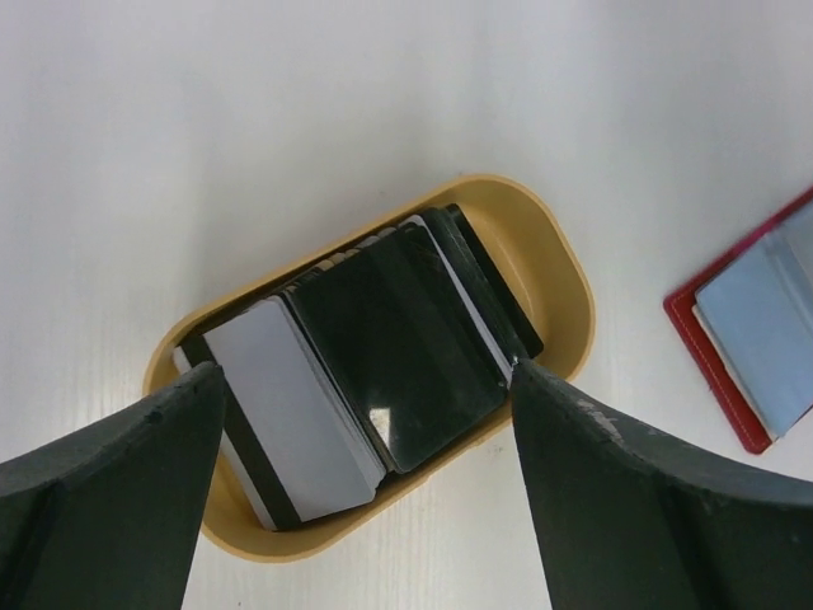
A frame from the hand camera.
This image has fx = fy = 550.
Prompt: What forward distance along the approach axis separates the fingertips from the oval tan wooden tray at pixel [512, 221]? Answer in millimeters. No need to be exact.
Response: around 118mm

Prompt: In image terms, is the oval tan wooden tray left of the end effector?
Response: no

